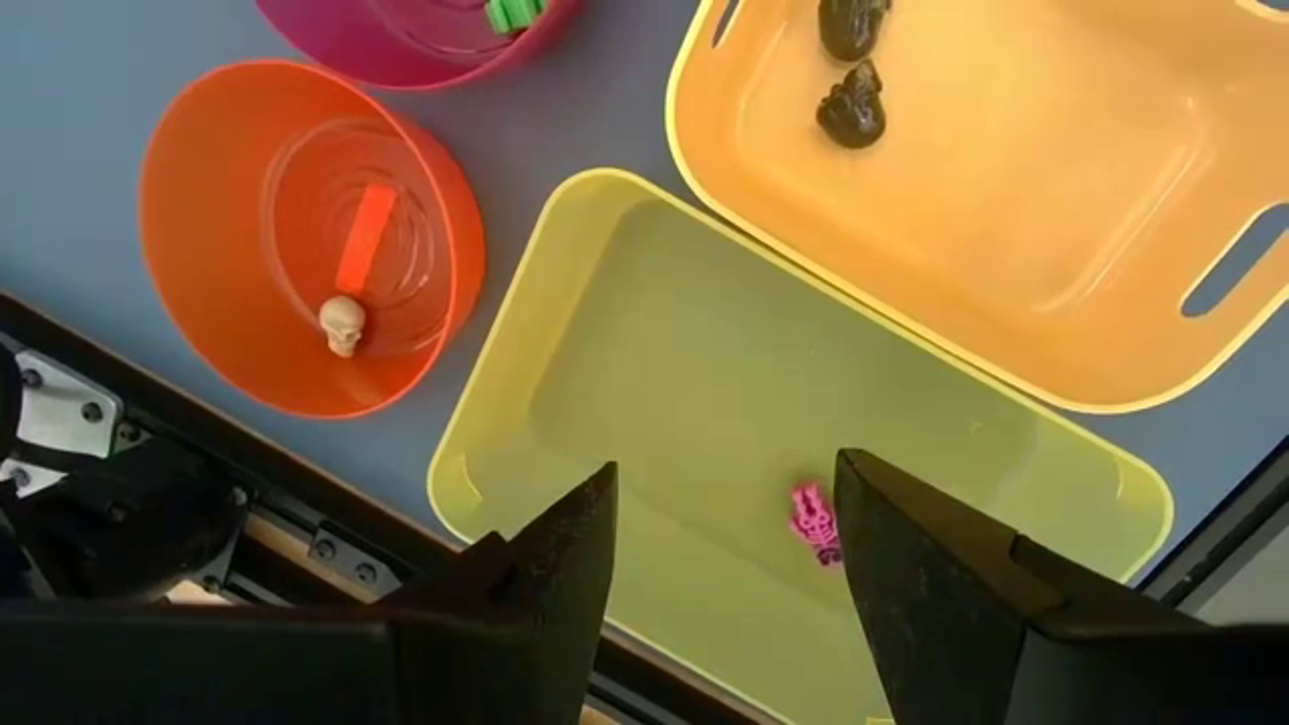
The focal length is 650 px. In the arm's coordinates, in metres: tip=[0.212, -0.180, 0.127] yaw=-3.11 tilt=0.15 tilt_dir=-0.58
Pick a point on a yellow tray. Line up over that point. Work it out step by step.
Yellow tray: pixel (665, 363)
Where the gripper would land: (724, 324)
Offset right in the picture ≈ -0.022 m
Offset up in the picture ≈ -0.016 m
Picture right, in the arm's axes = (cos(yaw), sin(yaw)) = (cos(-3.11), sin(-3.11)) = (-1.000, -0.032)
Picture up, in the arm's axes = (-sin(yaw), cos(yaw)) = (0.032, -1.000)
Move = offset right · picture right + offset up · picture up = -0.022 · (-1.000, -0.032) + (-0.016) · (0.032, -1.000) = (0.021, 0.017) m
Goal = tip + move = (0.212, -0.180) + (0.021, 0.017) = (0.233, -0.163) m
Length of the move = √(0.021² + 0.017²) = 0.027 m
Lined up before moving (within 0.02 m)? 0.027 ≥ 0.02, so no
